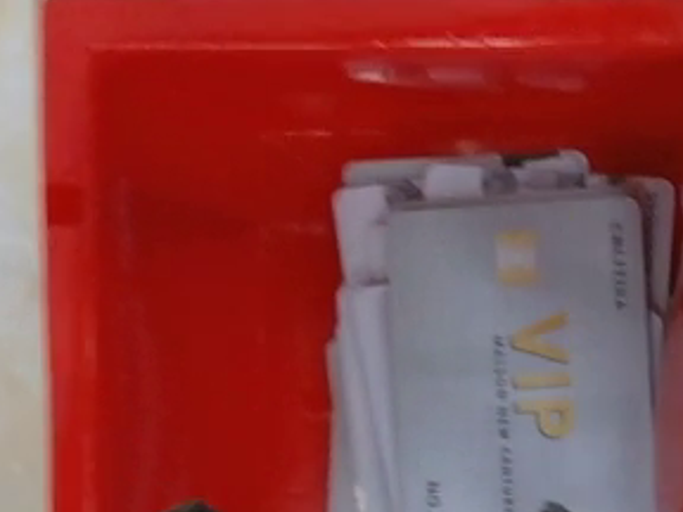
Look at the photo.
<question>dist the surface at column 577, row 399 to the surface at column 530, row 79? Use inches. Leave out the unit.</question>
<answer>2.8</answer>
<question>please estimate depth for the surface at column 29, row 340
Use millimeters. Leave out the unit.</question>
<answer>272</answer>
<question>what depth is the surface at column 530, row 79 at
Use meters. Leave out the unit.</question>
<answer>0.181</answer>
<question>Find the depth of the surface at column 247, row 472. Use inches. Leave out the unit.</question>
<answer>9.6</answer>
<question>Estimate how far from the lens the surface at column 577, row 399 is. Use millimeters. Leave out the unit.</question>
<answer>211</answer>
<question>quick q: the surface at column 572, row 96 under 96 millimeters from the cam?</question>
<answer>no</answer>
